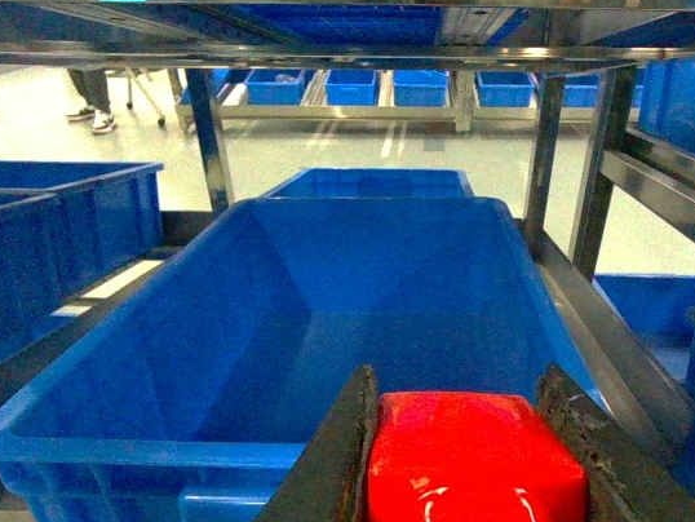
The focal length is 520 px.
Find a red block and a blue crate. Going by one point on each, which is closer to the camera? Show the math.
Red block: at (474, 482), depth ≈ 7.0 cm
Blue crate: at (314, 319), depth ≈ 69.1 cm
Comparison: 7.0 < 69.1
Closer: red block
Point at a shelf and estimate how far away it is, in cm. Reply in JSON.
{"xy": [593, 193], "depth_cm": 99.2}
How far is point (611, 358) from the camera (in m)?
0.663
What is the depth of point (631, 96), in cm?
91.3
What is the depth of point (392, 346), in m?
0.638
